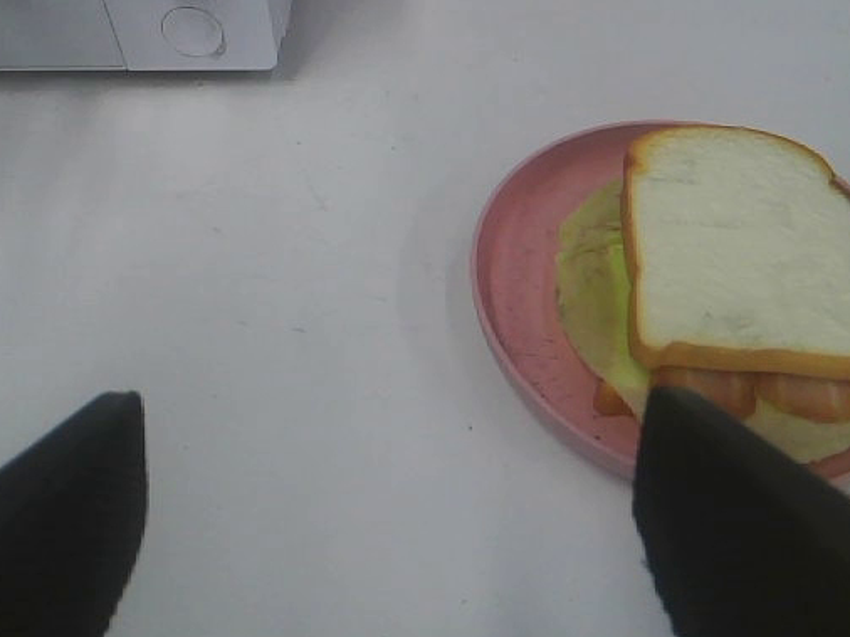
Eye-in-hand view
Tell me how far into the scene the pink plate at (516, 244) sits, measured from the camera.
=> Roughly 0.442 m from the viewpoint.
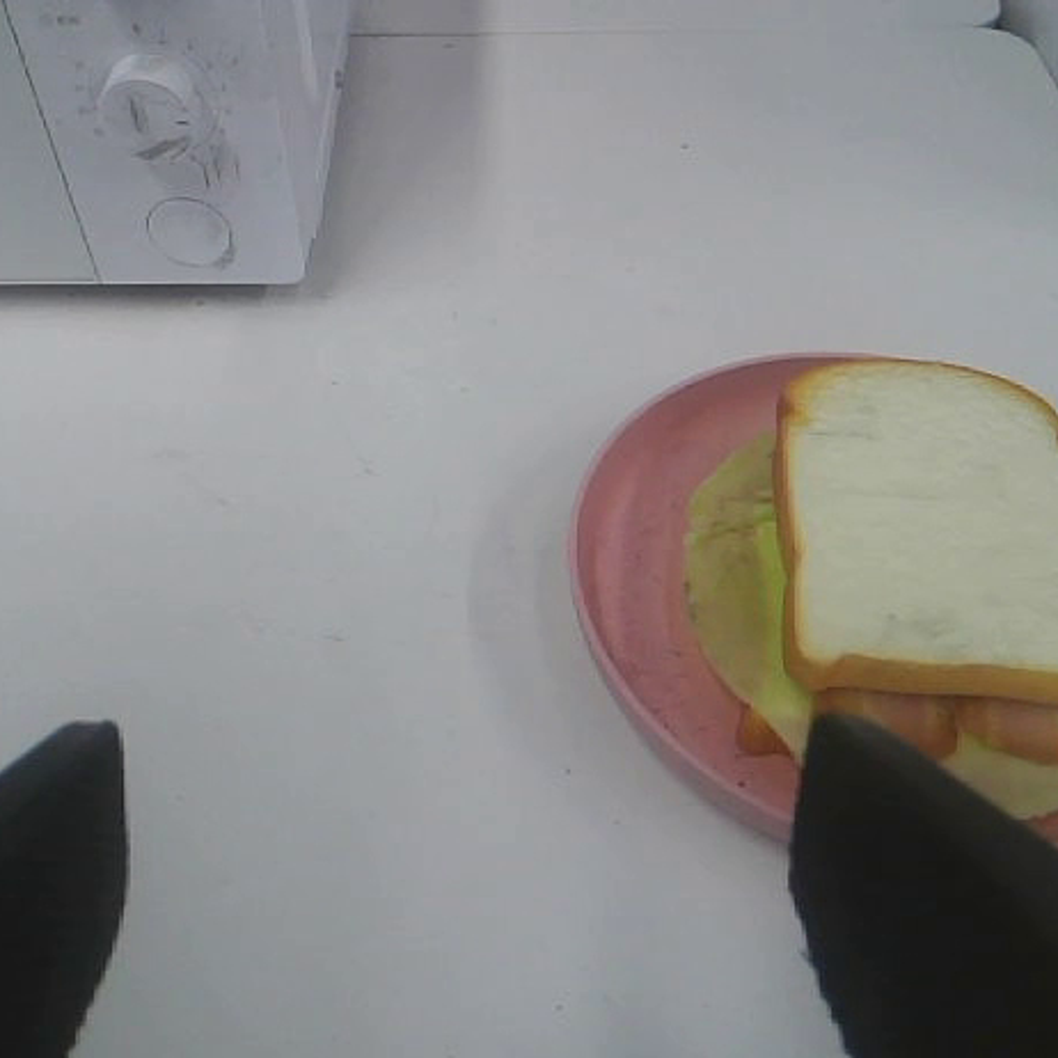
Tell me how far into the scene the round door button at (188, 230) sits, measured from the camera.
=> Roughly 0.494 m from the viewpoint.
